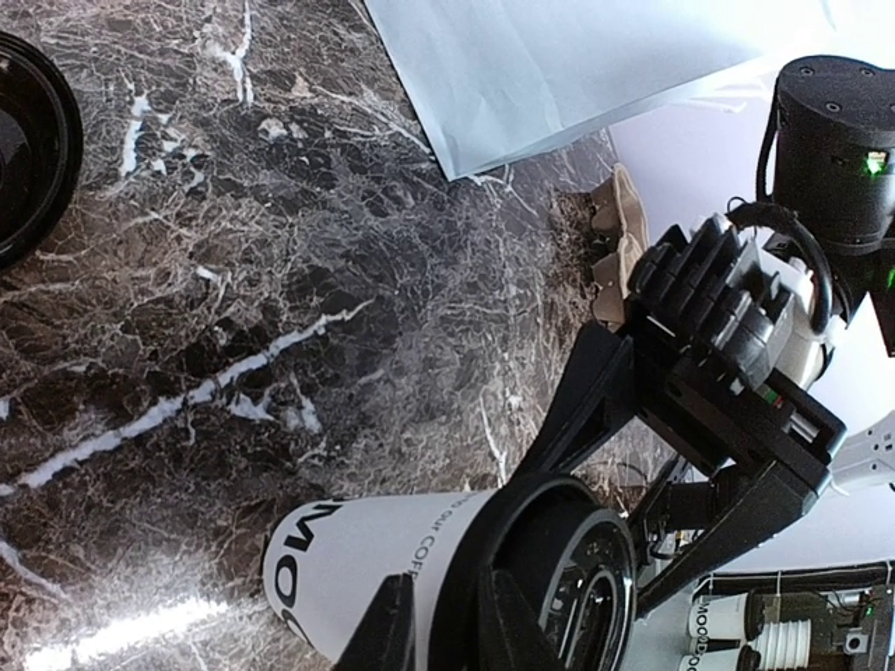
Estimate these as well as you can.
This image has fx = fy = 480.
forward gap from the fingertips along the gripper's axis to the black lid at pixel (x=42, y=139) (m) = 0.065
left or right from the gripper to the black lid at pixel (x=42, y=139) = left
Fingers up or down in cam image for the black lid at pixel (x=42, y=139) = up
